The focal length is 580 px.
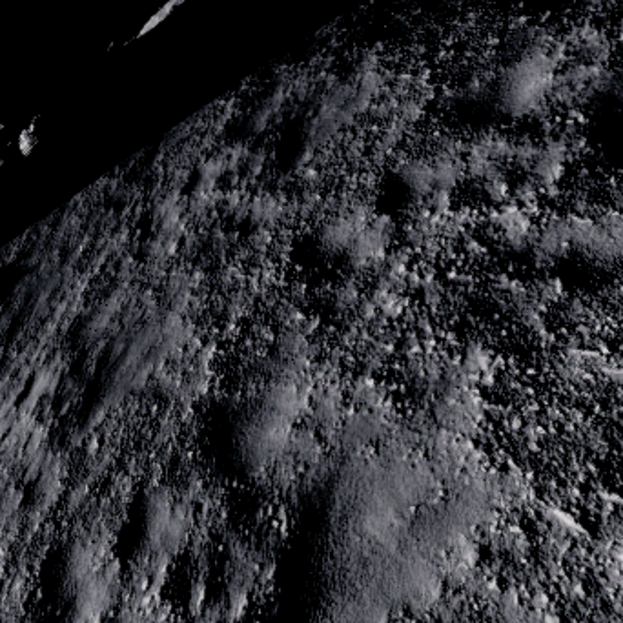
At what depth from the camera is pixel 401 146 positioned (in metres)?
6.63

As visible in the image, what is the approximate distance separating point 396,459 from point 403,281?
178cm

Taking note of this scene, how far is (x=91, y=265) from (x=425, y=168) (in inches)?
237

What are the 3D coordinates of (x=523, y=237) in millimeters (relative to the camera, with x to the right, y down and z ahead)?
(1574, -539, 4788)

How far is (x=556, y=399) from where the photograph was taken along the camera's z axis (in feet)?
12.2

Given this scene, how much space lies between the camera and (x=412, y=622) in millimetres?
3204

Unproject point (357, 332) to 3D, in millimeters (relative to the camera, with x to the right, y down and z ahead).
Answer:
(366, 199, 5144)

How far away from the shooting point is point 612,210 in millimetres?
4472

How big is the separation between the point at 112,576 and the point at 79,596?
393 mm

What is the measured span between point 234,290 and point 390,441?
3.13 metres

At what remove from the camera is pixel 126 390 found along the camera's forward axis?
21.3 ft

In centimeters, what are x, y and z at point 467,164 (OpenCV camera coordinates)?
(140, -134, 584)

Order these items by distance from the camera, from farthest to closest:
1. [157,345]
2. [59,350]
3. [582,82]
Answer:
[59,350] → [157,345] → [582,82]

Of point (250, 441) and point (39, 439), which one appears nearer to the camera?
point (250, 441)

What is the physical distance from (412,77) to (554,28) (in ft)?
5.08

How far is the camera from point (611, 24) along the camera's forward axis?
5980 millimetres

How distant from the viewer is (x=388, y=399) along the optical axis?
174 inches

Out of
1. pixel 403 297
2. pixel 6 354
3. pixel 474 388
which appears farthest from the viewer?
pixel 6 354

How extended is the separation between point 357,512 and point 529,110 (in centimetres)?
407

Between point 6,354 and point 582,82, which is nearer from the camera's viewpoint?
point 582,82

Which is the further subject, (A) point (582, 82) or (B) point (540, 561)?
(A) point (582, 82)

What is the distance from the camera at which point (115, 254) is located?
930cm

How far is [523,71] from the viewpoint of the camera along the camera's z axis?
6.30 metres
